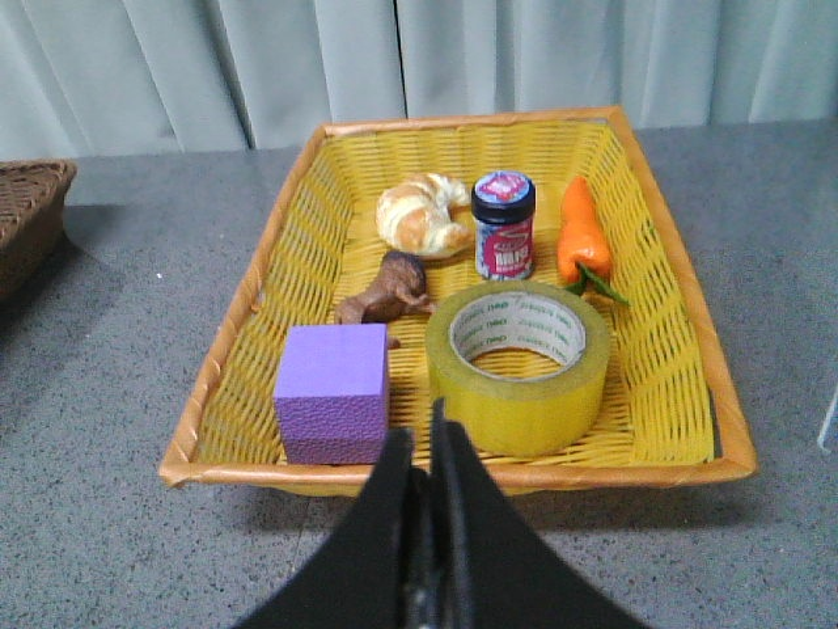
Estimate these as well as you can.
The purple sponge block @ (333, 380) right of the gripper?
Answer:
no
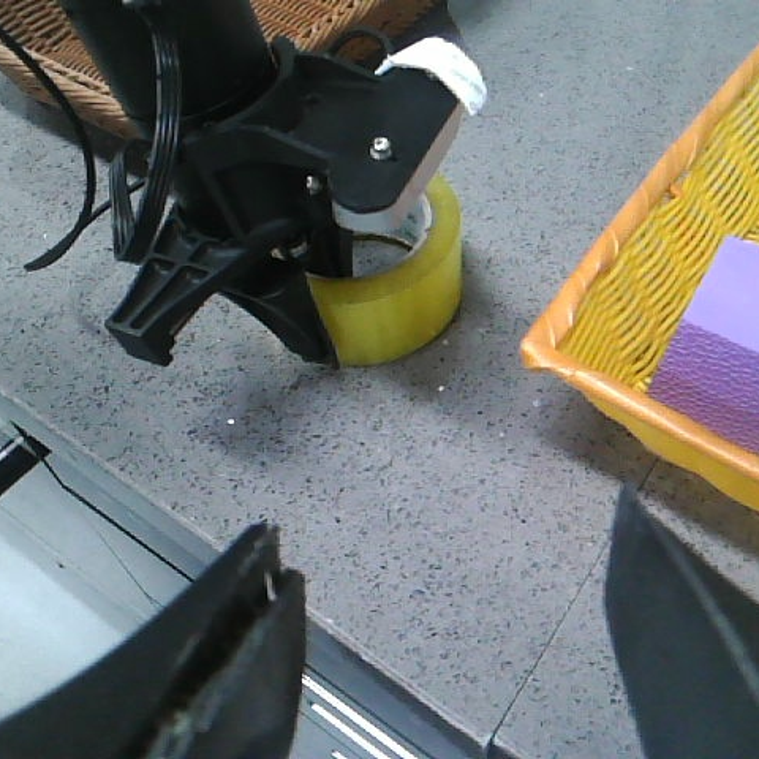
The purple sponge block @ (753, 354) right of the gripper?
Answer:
yes
